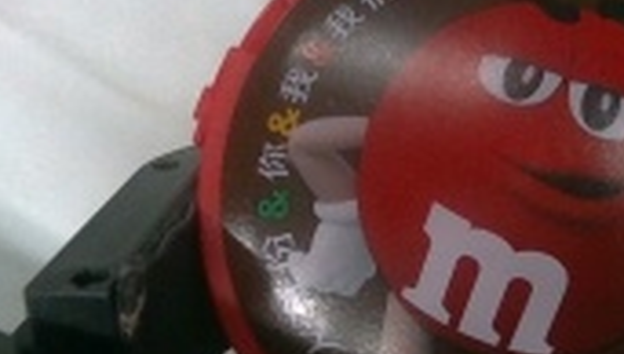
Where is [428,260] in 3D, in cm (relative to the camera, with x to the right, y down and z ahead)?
(1.2, 0.9, 8.1)

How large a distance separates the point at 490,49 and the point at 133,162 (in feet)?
0.34

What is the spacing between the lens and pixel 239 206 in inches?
3.33

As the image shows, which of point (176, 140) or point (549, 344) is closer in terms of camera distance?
point (549, 344)

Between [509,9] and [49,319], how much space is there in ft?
0.17

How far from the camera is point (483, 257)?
0.262ft

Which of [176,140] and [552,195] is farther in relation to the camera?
[176,140]

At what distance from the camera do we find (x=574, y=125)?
80 millimetres

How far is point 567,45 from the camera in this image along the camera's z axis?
8.0 centimetres

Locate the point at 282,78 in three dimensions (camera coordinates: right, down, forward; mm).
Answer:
(-3, -10, 85)

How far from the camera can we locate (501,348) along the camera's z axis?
0.258 ft

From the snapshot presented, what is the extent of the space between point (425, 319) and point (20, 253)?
112 millimetres

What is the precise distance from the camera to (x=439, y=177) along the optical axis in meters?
0.08

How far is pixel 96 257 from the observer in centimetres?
7.5

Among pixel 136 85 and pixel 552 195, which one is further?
pixel 136 85

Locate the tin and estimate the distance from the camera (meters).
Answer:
[530,206], 0.080 meters

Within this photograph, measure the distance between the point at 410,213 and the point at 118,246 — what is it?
0.093ft

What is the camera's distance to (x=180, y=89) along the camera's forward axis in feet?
0.56
